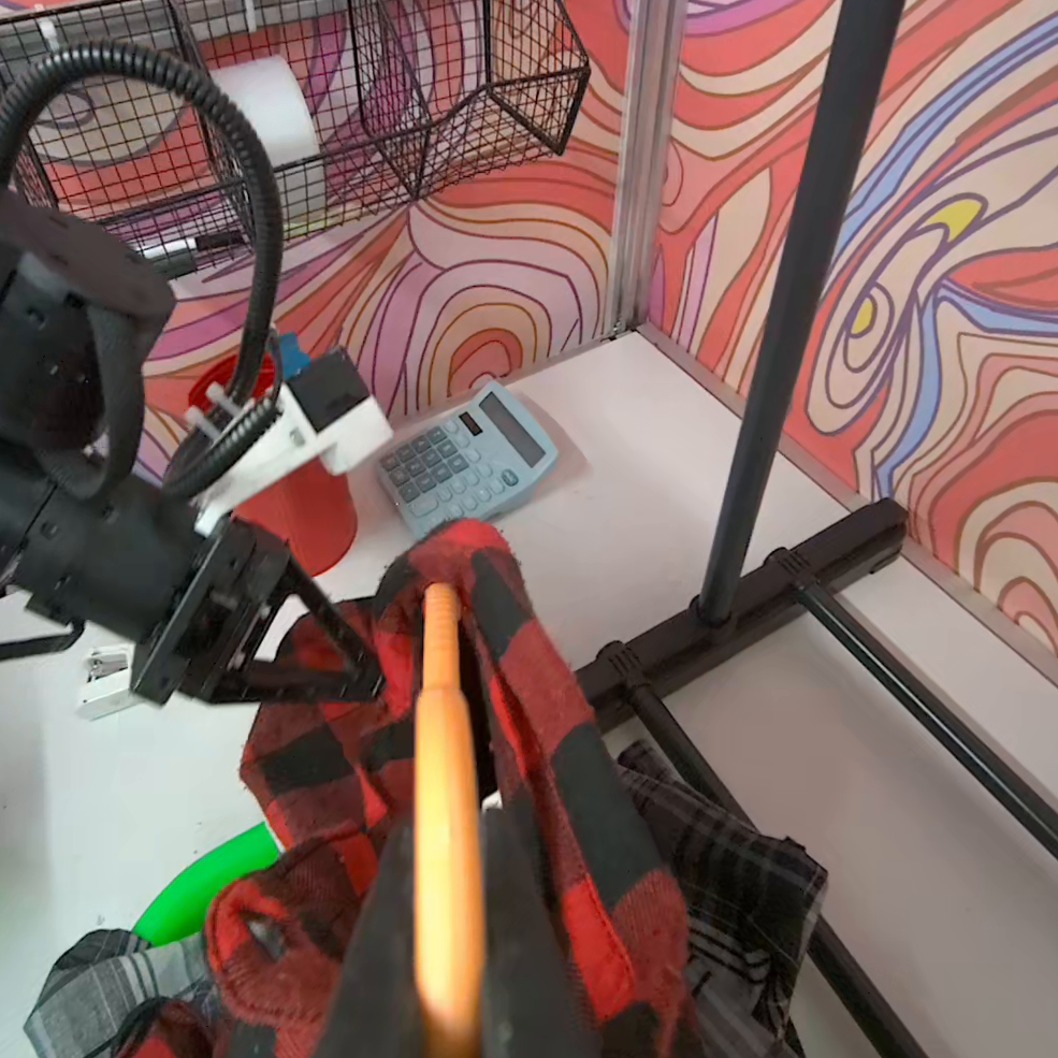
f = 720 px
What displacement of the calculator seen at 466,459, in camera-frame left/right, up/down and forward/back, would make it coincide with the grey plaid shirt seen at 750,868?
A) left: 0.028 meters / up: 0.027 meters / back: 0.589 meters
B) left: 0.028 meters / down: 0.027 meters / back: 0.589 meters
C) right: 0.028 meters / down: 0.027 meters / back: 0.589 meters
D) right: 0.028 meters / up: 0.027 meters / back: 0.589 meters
C
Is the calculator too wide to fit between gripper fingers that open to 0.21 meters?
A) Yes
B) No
B
